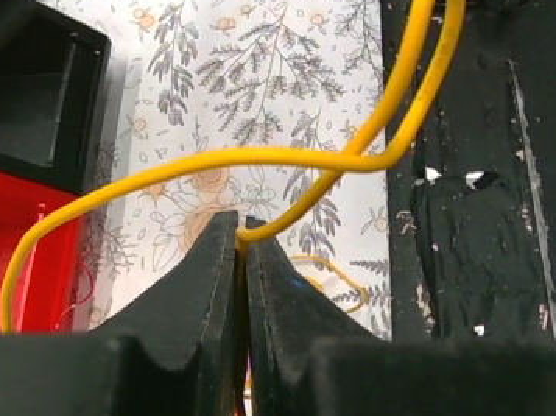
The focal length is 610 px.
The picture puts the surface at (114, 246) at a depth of 15.4 in.
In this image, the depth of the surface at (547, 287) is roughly 14.0 in.
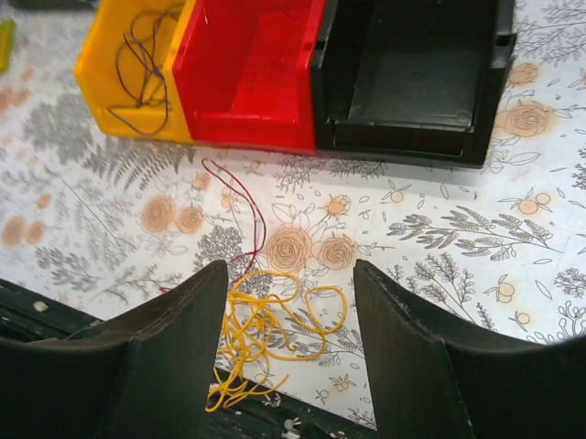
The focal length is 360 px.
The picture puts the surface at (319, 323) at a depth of 10.9 in.
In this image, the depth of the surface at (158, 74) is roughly 15.7 in.
